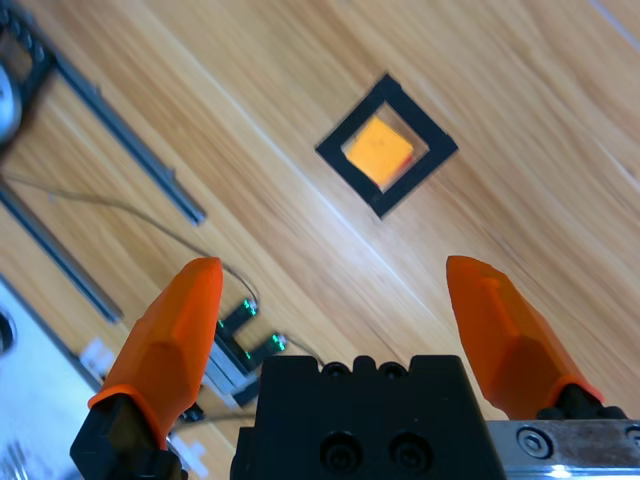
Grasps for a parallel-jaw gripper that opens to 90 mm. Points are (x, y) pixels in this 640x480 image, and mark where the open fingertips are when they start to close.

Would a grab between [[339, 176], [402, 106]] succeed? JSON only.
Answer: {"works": true}

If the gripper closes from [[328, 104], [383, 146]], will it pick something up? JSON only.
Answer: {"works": false, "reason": "finger_hits_object"}

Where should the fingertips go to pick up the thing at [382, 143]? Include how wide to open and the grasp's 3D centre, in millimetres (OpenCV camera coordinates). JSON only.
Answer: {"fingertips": [[354, 131], [409, 175]], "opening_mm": 62, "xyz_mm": [55, -83, 344]}

